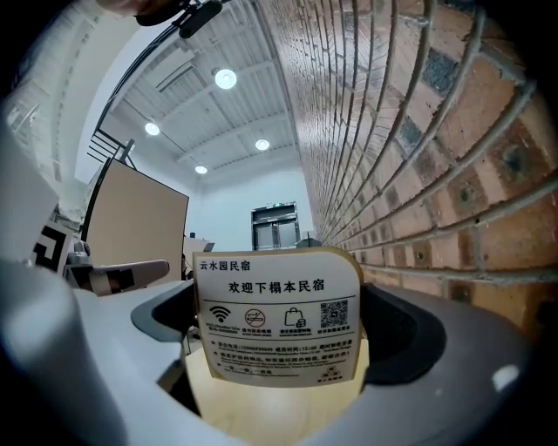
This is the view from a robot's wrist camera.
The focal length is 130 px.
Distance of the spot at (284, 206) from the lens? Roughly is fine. 5002 millimeters.
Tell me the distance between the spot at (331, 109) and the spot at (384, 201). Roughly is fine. 441 millimeters.
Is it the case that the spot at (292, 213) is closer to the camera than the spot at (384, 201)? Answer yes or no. No.
